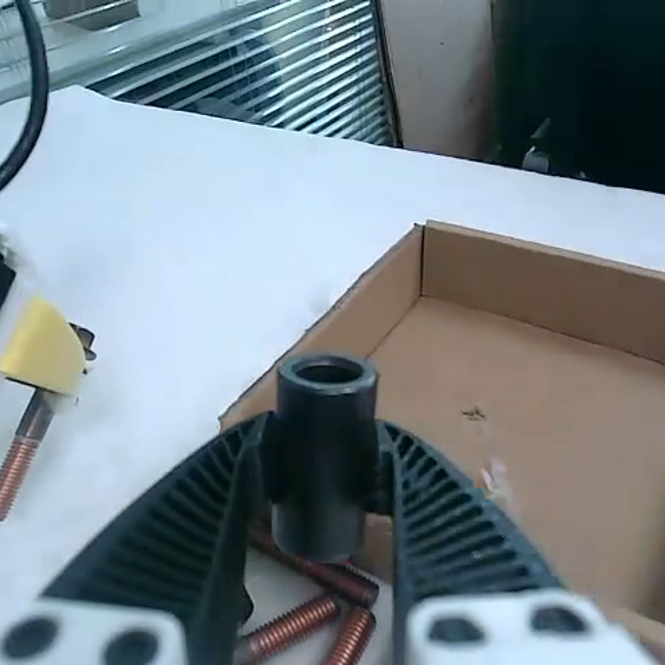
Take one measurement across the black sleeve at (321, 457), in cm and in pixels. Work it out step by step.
Physical size ~ 1.9 cm
Edge pixels: (279, 455), (379, 461)
Size in pixels = sqrt((379 - 279)**2 + (461 - 455)**2) = 100 px
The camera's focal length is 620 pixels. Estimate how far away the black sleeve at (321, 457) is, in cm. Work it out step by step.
Distance = focal length * physical size / size in pixels = 620 * 1.9 / 100 = 11.8 cm
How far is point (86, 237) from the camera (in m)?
0.375
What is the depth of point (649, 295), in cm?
25.5
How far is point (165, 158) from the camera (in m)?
0.449
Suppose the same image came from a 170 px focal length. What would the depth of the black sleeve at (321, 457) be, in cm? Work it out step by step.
Distance = focal length * physical size / size in pixels = 170 * 1.9 / 100 = 3.2 cm
